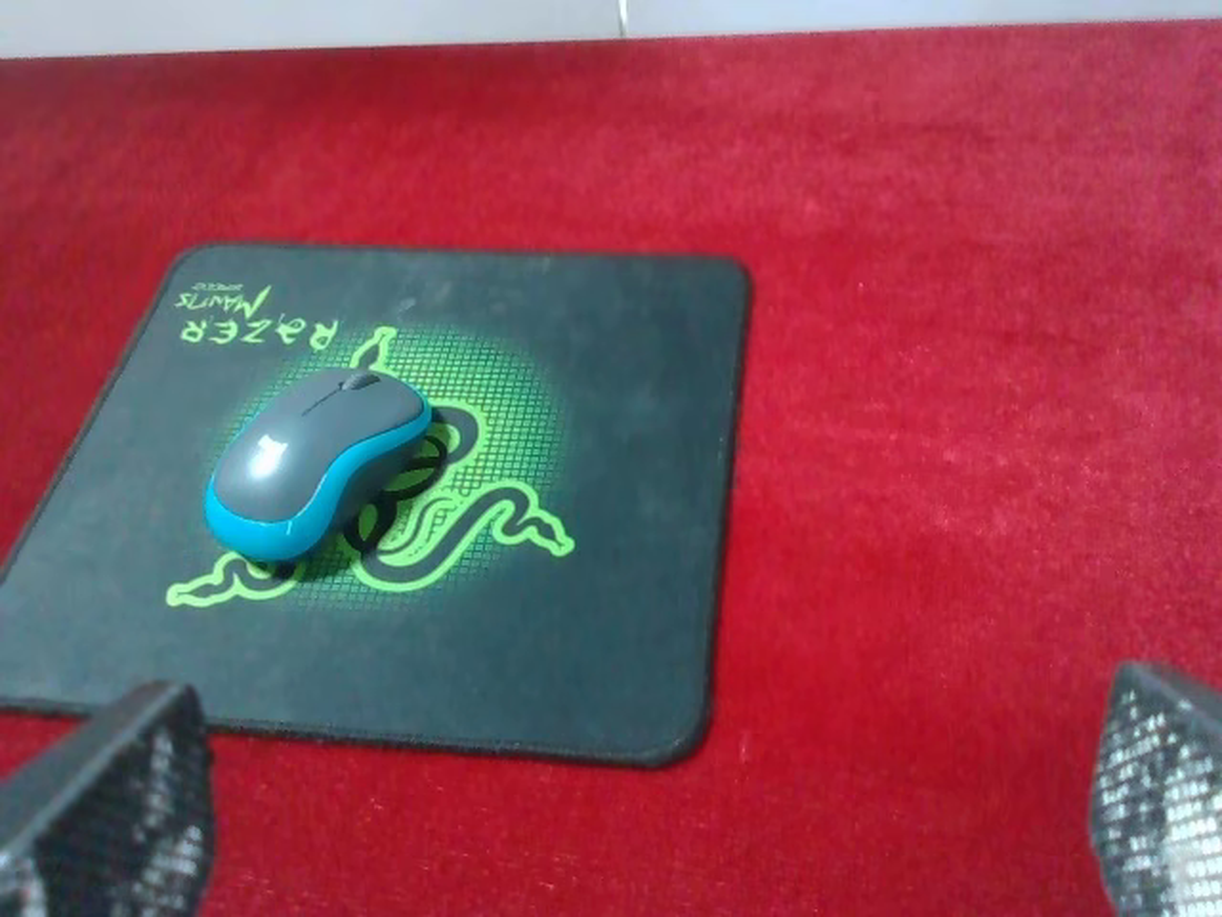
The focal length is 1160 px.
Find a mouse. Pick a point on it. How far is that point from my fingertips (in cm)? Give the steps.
Where the fingertips would meet: at (639, 749), depth ≈ 12.0 cm
Mouse: at (316, 461), depth ≈ 40.8 cm
Ahead = object depth - fingertip depth = 40.8 - 12.0 = 28.8 cm
Right of the fingertips ≈ -10.7 cm
Down from the fingertips ≈ -2.9 cm
Total distance = √(ahead² + right² + down²) = √(28.8² + (-10.7)² + (-2.9)²) = 30.9 cm
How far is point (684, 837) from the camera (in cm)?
35.5
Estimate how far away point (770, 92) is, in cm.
62.0
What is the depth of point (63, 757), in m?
0.094
